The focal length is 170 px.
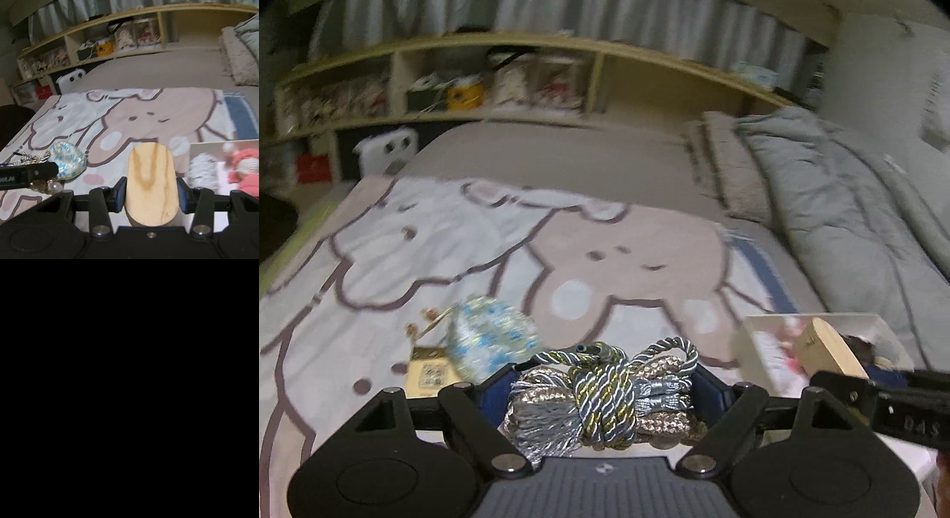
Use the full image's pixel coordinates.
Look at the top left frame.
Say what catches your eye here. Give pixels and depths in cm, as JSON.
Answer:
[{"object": "oval wooden block", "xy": [150, 183], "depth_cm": 11.7}, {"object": "pillow", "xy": [239, 59], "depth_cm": 55.3}, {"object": "white box", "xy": [253, 143], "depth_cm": 24.9}]

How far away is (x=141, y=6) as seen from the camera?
896 millimetres

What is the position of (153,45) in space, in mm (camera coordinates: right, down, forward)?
(144, -564, 1036)

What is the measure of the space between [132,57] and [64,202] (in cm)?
106.2

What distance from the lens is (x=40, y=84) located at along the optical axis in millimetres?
1460

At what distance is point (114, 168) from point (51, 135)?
0.28 metres

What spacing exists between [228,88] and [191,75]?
0.577ft

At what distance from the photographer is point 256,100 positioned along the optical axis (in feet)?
1.49

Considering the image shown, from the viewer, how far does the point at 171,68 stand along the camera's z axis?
0.76 metres

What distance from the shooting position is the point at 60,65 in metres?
1.33

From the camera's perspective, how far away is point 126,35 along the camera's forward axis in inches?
42.40

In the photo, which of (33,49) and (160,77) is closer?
(160,77)

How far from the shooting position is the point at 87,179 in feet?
1.12

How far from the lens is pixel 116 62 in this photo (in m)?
1.00

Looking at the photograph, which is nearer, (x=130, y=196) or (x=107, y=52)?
(x=130, y=196)

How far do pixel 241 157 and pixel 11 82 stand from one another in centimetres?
219.6

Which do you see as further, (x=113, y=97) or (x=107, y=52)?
(x=107, y=52)

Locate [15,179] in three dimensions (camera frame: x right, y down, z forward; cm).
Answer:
(-9.7, 3.9, 11.5)
